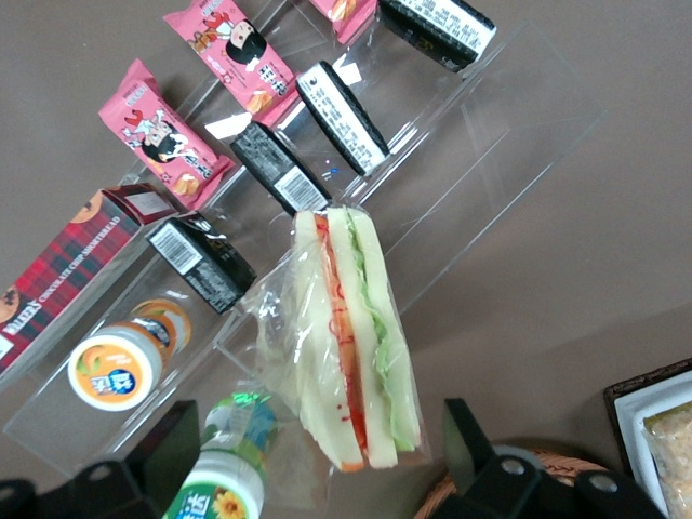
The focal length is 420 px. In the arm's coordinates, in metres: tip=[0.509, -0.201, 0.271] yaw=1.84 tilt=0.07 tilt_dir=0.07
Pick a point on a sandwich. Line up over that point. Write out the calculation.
Sandwich: pixel (354, 373)
Where the gripper would land: (333, 343)
Error right in the image ≈ 0.010 m
Error up in the image ≈ -0.014 m
Image right, in the arm's axes = (cos(yaw), sin(yaw)) = (cos(1.84), sin(1.84)) = (-0.266, 0.964)
Image up, in the arm's axes = (-sin(yaw), cos(yaw)) = (-0.964, -0.266)
Move = error right × image right + error up × image up = 0.010 × (-0.266, 0.964) + (-0.014) × (-0.964, -0.266) = (0.011, 0.013) m
Goal = tip + move = (0.509, -0.201) + (0.011, 0.013) = (0.520, -0.188) m
Distance to move = √(0.011² + 0.013²) = 0.017 m
Lined up before the move (within 0.02 m)? 0.017 < 0.02, so yes
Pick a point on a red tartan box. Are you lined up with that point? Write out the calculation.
Red tartan box: pixel (116, 216)
Where the gripper would land: (333, 343)
Error right in the image ≈ -0.166 m
Error up in the image ≈ 0.057 m
Image right, in the arm's axes = (cos(yaw), sin(yaw)) = (cos(1.84), sin(1.84)) = (-0.266, 0.964)
Image up, in the arm's axes = (-sin(yaw), cos(yaw)) = (-0.964, -0.266)
Move = error right × image right + error up × image up = -0.166 × (-0.266, 0.964) + 0.057 × (-0.964, -0.266) = (-0.011, -0.175) m
Goal = tip + move = (0.509, -0.201) + (-0.011, -0.175) = (0.498, -0.376) m
Distance to move = √((-0.011)² + (-0.175)²) = 0.175 m
Lined up (within 0.02 m)? 0.175 ≥ 0.02, so no
